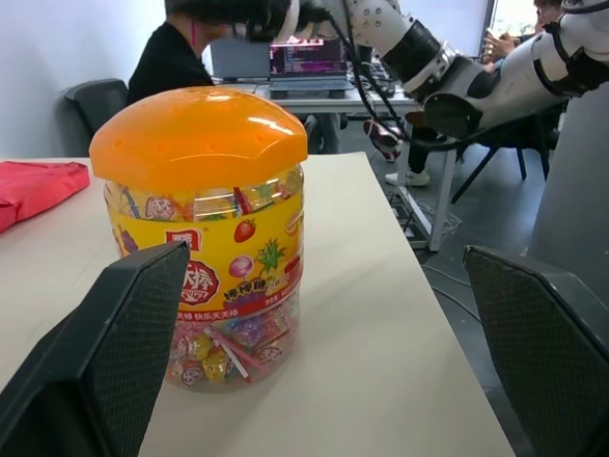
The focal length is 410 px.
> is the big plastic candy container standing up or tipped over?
standing upright
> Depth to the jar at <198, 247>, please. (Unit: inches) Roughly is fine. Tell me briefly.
From where the picture was taken, the jar at <198, 247> is about 9 inches away.
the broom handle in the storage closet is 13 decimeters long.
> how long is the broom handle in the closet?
the broom handle is 13 decimeters long.
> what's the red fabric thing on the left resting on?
the white table
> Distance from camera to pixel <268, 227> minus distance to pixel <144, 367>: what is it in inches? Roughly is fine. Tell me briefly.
Seen from the camera, pixel <268, 227> lies further off than pixel <144, 367> by about 7 inches.
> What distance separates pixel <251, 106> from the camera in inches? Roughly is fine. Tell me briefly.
The estimated depth of pixel <251, 106> from the camera is 9 inches.
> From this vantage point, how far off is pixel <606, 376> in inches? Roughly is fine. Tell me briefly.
The distance from the camera to pixel <606, 376> is 2 inches.
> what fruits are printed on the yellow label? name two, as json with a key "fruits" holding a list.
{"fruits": ["strawberry", "pineapple"]}
